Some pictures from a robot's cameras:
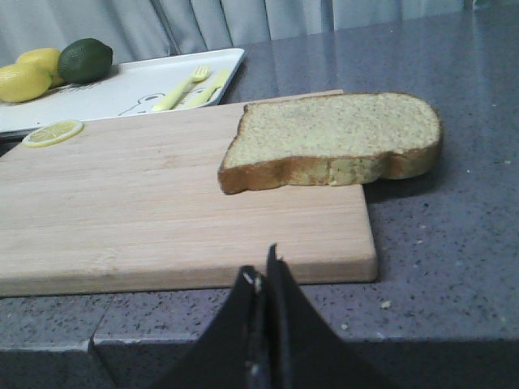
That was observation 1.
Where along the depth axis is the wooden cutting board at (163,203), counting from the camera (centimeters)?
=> ~26.6 cm
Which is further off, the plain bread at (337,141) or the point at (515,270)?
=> the plain bread at (337,141)
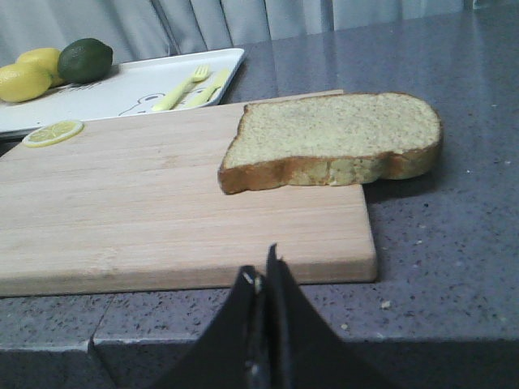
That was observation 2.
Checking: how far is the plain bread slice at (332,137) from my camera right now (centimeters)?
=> ~27.0 cm
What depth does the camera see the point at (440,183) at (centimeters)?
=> ~26.1 cm
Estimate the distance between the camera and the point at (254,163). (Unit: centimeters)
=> ~25.5 cm
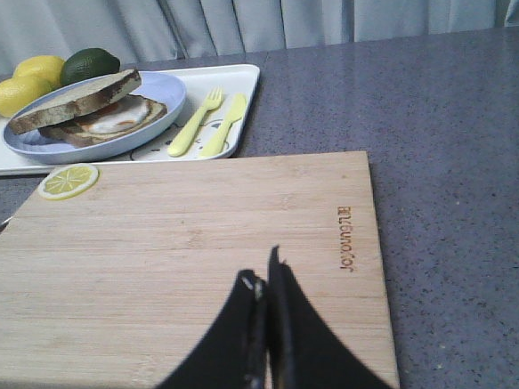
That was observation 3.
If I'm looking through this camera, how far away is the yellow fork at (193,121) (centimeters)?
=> ~53.8 cm
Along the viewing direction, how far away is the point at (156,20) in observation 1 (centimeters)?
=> ~72.0 cm
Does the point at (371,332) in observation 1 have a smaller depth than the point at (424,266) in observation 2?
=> yep
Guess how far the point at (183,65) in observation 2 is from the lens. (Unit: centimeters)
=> ~65.3 cm
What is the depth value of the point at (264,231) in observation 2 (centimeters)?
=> ~22.2 cm
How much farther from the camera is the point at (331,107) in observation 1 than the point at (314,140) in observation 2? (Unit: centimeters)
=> 4.3 cm
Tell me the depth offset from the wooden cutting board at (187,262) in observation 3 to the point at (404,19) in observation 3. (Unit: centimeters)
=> ~35.4 cm
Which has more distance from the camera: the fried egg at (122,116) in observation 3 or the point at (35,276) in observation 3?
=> the fried egg at (122,116) in observation 3
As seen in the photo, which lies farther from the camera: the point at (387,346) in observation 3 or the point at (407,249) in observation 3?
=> the point at (407,249) in observation 3
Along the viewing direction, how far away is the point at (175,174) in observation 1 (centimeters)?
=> ~30.0 cm
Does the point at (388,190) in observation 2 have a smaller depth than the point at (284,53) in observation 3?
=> yep
